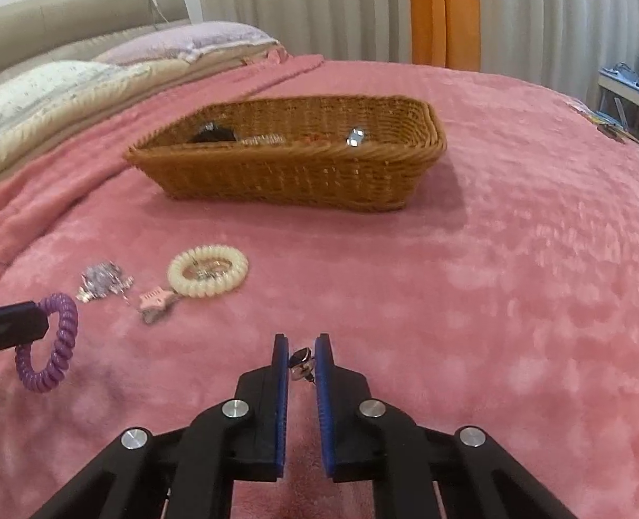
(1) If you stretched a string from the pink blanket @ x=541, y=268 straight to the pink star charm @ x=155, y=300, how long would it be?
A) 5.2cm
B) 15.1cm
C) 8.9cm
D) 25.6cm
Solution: D
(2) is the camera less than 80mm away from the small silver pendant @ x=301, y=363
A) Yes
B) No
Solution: B
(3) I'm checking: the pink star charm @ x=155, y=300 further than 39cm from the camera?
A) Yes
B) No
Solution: B
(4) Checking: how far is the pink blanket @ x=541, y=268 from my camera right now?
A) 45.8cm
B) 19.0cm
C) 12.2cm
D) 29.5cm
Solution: B
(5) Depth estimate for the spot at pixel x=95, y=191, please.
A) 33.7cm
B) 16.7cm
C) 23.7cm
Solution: A
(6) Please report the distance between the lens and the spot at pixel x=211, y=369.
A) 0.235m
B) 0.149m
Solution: B
